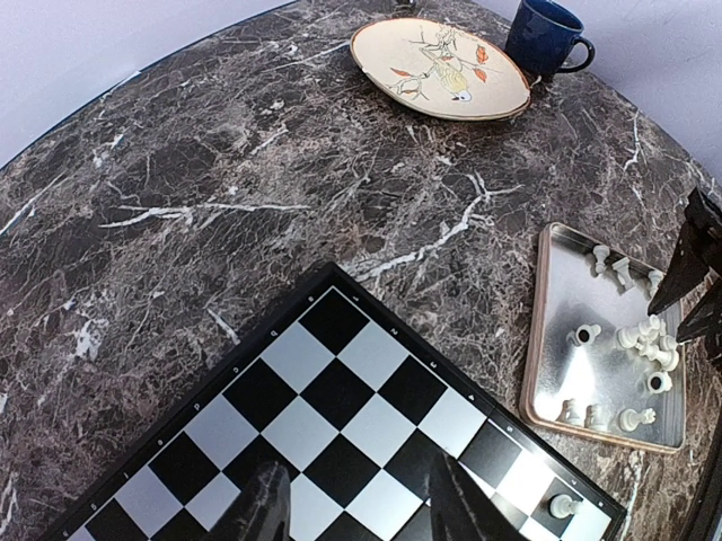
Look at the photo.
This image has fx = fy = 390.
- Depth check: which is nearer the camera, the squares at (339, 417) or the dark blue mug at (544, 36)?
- the squares
